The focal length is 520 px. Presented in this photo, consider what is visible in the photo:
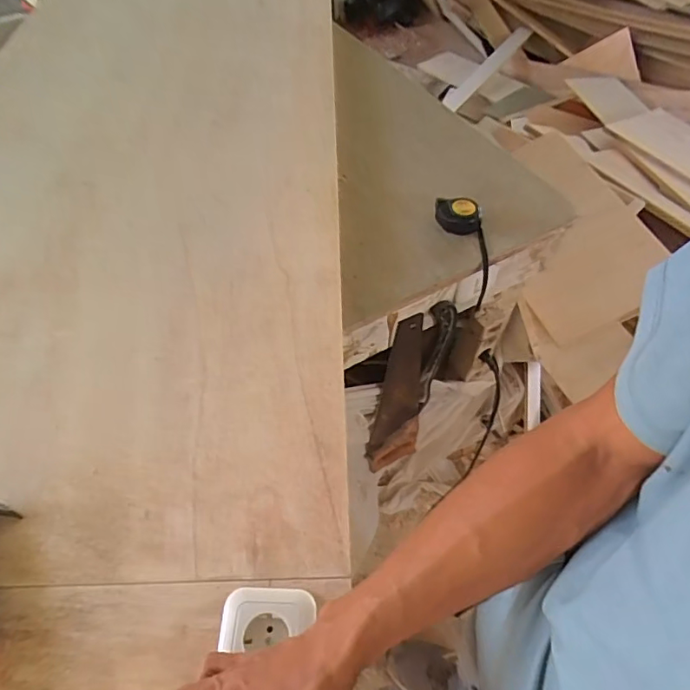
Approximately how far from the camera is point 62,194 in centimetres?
79.8

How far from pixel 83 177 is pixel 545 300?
36.93 inches

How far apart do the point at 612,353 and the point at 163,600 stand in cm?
94.9

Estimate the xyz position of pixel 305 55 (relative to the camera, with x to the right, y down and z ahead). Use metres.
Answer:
(-0.083, -0.614, 1.090)

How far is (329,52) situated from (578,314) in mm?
792

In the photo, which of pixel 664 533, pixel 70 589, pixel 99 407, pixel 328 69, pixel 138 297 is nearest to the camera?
pixel 664 533

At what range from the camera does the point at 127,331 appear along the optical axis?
25.67 inches

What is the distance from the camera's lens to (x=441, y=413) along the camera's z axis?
118.3cm

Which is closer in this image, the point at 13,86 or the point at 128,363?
the point at 128,363

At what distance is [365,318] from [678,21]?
169.8cm

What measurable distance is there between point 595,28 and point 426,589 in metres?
1.980

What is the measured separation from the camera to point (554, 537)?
36.6cm

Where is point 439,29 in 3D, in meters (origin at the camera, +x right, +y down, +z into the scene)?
(0.443, -1.481, 2.410)

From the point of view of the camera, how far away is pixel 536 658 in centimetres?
38.3

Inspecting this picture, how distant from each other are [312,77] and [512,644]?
43.27 inches

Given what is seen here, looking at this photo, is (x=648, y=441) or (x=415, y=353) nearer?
(x=648, y=441)

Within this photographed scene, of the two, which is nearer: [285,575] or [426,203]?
[285,575]

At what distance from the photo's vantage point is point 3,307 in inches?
26.17

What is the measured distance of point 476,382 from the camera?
1099mm

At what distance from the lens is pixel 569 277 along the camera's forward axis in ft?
3.844

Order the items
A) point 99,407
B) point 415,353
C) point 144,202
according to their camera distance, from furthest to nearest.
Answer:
point 415,353 > point 144,202 > point 99,407

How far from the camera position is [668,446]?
30.5 cm

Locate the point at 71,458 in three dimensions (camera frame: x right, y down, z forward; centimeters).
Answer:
(-28.8, 12.0, 55.2)
